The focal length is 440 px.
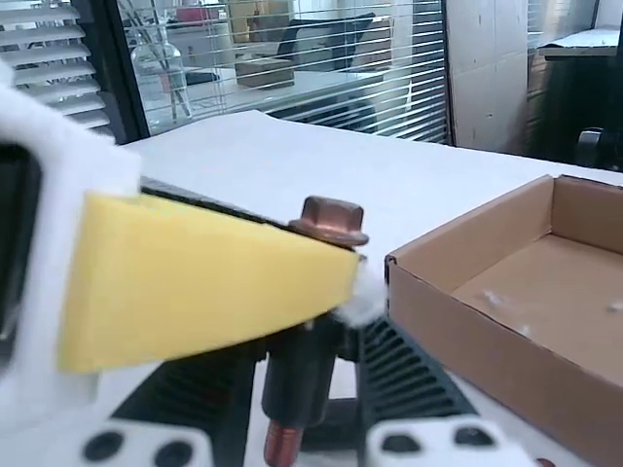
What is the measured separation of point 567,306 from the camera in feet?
0.72

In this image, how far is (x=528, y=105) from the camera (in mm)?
1141

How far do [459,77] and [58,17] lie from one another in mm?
710

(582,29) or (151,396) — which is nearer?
(151,396)

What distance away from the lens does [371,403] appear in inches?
3.32

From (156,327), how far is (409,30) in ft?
3.74

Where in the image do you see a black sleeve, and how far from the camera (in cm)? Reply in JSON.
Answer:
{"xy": [302, 375], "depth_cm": 11.7}

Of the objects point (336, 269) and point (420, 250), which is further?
point (420, 250)

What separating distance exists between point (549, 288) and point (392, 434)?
193mm

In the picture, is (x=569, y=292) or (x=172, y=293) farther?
(x=569, y=292)

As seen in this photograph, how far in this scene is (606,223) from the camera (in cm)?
25.7

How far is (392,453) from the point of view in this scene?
2.82 inches

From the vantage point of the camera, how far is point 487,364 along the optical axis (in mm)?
175

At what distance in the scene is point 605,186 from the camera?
25.2 centimetres

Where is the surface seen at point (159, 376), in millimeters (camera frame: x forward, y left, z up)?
(90, 33, -29)

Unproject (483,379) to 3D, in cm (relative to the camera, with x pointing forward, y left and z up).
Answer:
(18.1, -6.6, -6.0)

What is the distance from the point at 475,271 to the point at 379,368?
16.7cm

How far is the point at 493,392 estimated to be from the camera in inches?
7.05
